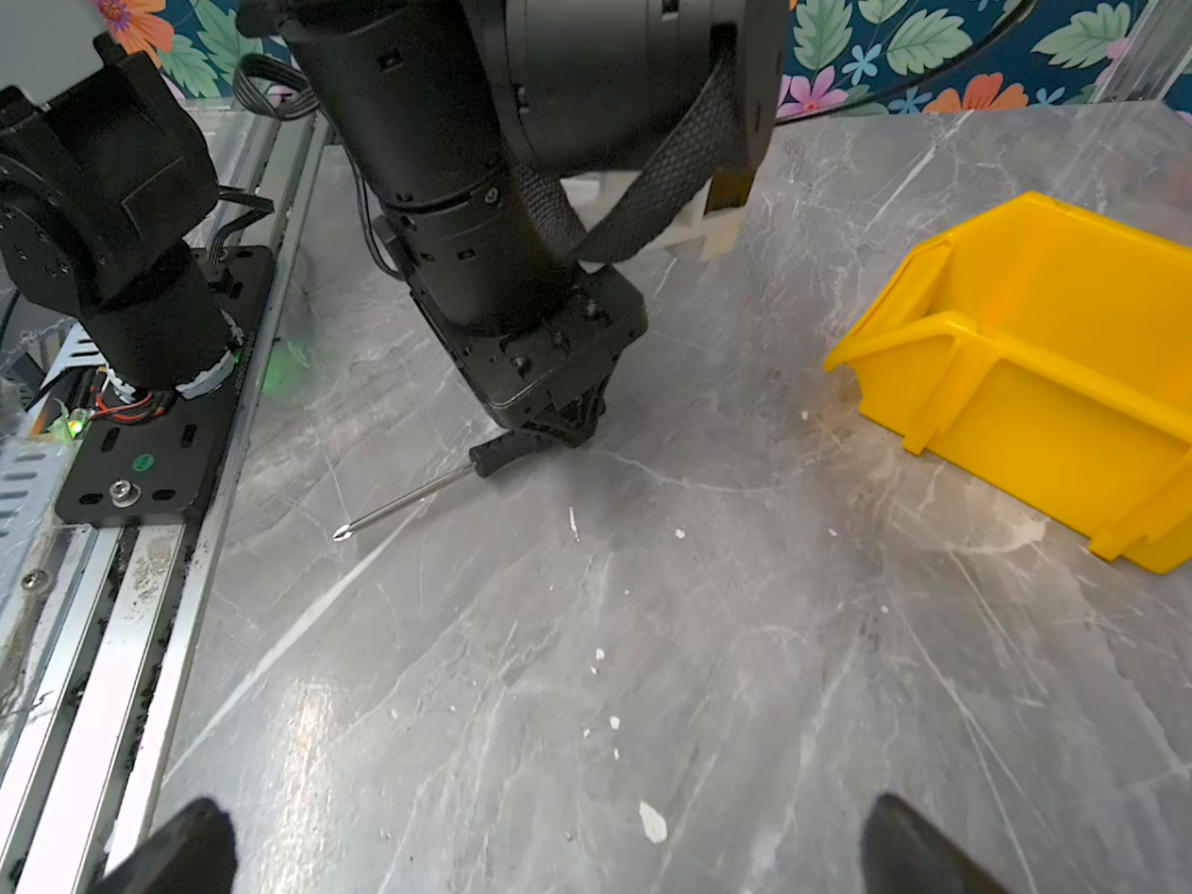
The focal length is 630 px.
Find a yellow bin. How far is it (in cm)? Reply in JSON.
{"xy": [1154, 403], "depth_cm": 23.9}
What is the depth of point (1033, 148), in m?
0.506
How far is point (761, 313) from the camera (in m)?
0.401
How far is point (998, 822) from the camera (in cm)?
23.5
